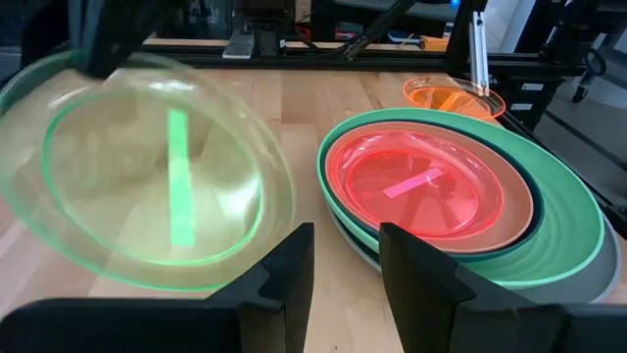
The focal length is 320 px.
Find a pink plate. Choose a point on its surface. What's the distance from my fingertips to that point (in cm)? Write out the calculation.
Where the fingertips would meet: pixel (345, 235), depth ~ 11.0 cm
Pink plate: pixel (416, 184), depth ~ 33.0 cm
Forward = object depth - fingertip depth = 33.0 - 11.0 = 22.0 cm
Right of the fingertips ~ 9.5 cm
Down from the fingertips ~ -1.4 cm
Straight-line distance = sqrt(forward**2 + right**2 + down**2) = sqrt(22.0**2 + 9.5**2 + (-1.4)**2) = 24.0 cm
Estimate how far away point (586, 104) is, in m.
2.738
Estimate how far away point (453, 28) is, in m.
0.599
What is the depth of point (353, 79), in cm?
58.8
